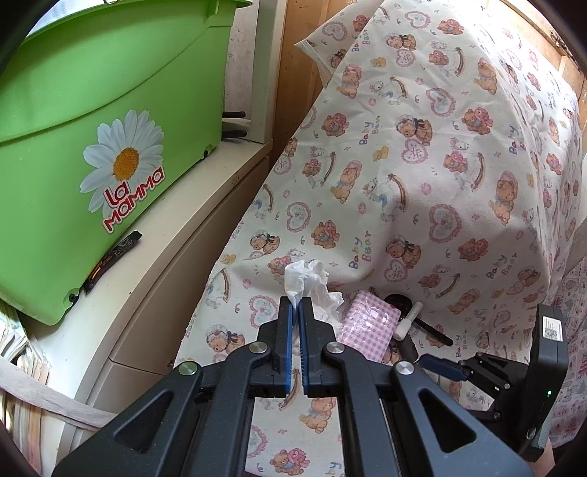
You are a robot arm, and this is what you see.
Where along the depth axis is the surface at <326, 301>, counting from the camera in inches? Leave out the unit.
5.4
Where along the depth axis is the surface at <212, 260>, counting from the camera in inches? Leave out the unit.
14.0
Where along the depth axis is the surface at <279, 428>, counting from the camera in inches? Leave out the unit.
6.0
